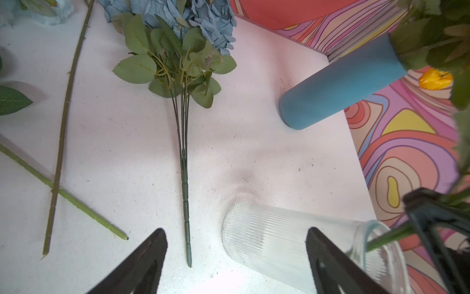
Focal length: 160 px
Prompt: Which way do you tap the blue vase, right or left in this view, to close the gap between it and the green leaf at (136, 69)?
Response: left

Prompt: Gust hitting the blue vase on its outward-facing side: would it move right or left in the photo?
Response: left

Prompt: Which direction, right or left, do you sweep the green leaf to get it closer to the gripper, as the camera sees it?
Response: right

